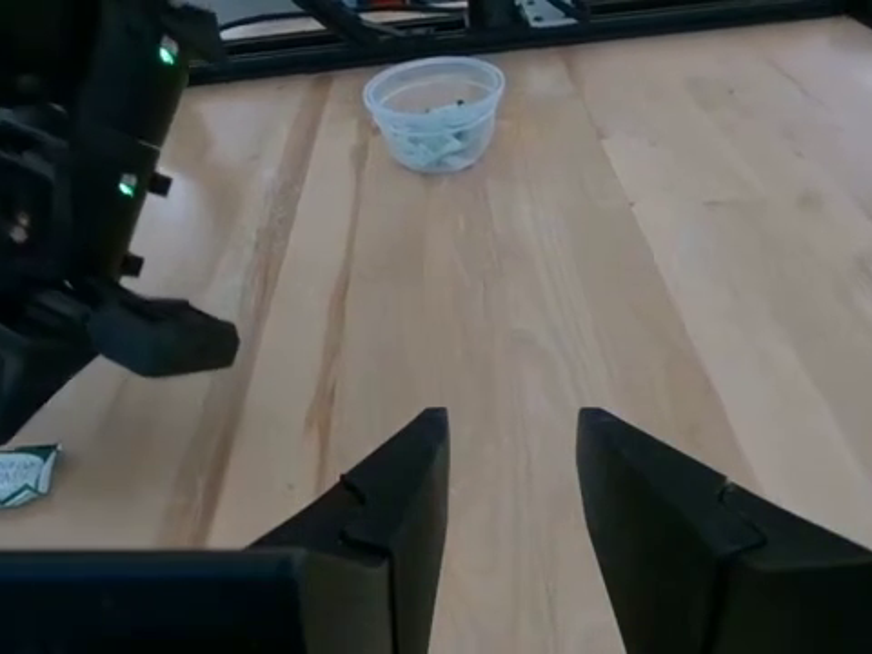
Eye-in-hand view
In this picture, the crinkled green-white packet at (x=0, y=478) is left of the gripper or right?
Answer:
left
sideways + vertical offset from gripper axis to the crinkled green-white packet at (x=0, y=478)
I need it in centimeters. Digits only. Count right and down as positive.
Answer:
[-22.3, 10.6]
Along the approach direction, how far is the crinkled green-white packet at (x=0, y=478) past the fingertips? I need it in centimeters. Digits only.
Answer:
13.6
